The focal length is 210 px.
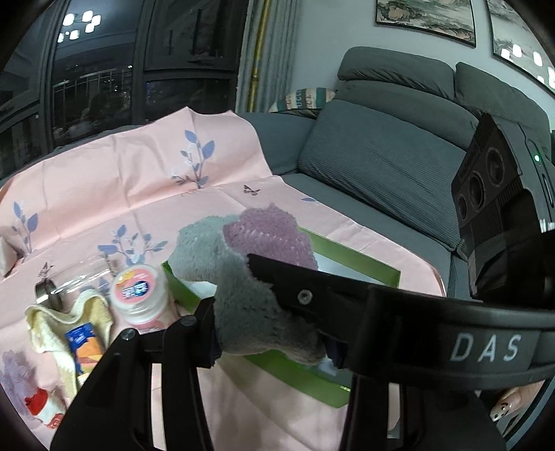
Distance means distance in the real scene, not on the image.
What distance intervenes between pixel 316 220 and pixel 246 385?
0.411 metres

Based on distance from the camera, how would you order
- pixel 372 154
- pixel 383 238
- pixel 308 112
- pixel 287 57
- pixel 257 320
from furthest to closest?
1. pixel 287 57
2. pixel 308 112
3. pixel 372 154
4. pixel 383 238
5. pixel 257 320

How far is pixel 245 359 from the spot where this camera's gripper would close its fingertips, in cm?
15.8

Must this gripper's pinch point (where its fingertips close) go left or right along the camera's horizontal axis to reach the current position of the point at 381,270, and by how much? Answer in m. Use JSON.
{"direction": "right", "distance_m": 0.156}

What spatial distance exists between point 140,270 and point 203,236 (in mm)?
148

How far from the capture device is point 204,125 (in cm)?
57.4

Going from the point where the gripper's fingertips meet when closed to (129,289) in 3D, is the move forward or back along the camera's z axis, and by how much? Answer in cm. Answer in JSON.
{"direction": "forward", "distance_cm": 3.4}

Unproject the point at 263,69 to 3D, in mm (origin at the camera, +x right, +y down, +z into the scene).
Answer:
(-82, -921, 993)

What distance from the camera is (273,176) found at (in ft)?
2.345

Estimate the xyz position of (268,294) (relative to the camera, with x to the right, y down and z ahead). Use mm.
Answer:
(-3, 24, 72)

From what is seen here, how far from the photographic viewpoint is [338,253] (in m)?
0.321

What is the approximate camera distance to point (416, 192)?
548 millimetres

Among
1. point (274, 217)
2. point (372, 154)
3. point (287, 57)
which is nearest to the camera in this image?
point (274, 217)

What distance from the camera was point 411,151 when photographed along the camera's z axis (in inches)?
22.63

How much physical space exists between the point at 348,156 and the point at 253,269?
2.309ft

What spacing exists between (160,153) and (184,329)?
0.586 m

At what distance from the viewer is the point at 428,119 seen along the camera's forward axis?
573 millimetres

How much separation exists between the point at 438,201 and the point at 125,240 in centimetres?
83.4

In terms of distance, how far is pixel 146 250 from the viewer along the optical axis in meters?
0.350

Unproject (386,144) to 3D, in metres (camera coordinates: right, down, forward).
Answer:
(0.370, -0.280, 0.616)

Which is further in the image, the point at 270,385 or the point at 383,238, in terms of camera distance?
the point at 383,238

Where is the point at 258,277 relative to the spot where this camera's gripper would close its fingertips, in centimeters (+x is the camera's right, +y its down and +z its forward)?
(-0.7, -1.6, -5.4)

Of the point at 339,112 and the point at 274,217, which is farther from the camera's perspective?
the point at 339,112

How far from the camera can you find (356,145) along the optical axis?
671 mm

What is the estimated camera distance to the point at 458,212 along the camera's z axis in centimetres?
10.6

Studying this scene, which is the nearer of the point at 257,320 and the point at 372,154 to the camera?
the point at 257,320

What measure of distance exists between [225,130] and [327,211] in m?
0.407
